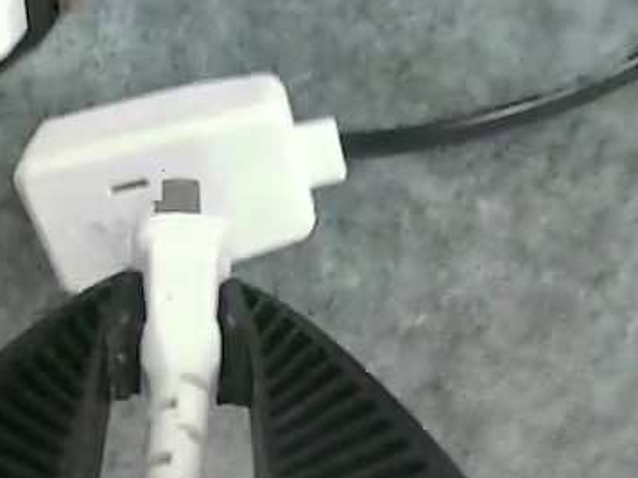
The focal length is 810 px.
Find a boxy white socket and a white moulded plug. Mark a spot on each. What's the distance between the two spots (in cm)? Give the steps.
Boxy white socket: at (189, 174), depth ~ 13.7 cm
White moulded plug: at (181, 253), depth ~ 12.6 cm
Gap in the image plane ~ 1.2 cm
Depth gap = 13.7 - 12.6 = 1.1 cm
Distance = sqrt(gap in the image plane**2 + depth gap**2) = sqrt(1.2**2 + 1.1**2) = 1.6 cm
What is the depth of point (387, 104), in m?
0.152
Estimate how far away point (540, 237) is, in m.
0.164
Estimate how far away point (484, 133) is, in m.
0.154
